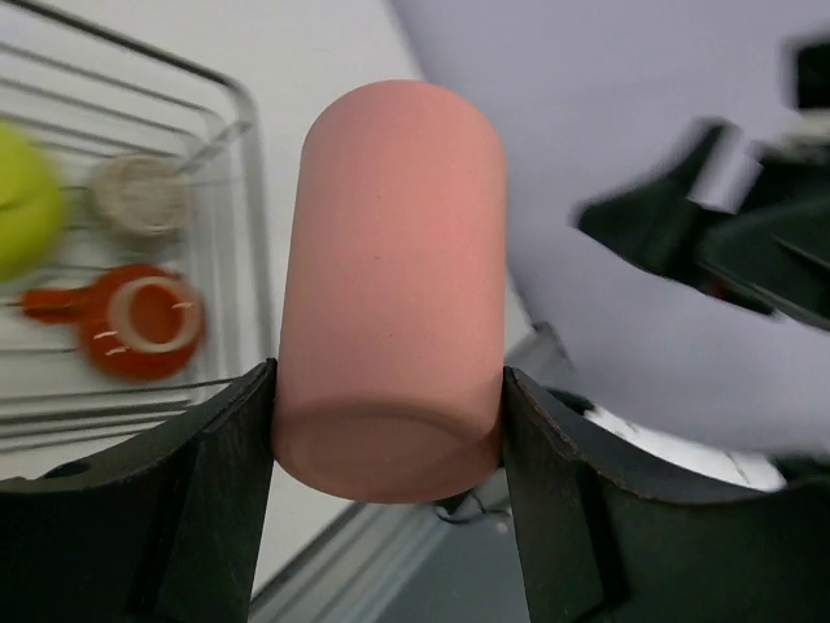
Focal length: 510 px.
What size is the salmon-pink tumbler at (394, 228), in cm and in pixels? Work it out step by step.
Physical size ≈ 12.1 cm
Edges: (384, 501), (400, 81)
Size in the image = √((400 − 384)² + (501 − 81)²) = 420 px
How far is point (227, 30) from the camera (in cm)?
52.7
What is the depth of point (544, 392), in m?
0.12
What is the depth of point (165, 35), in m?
0.47
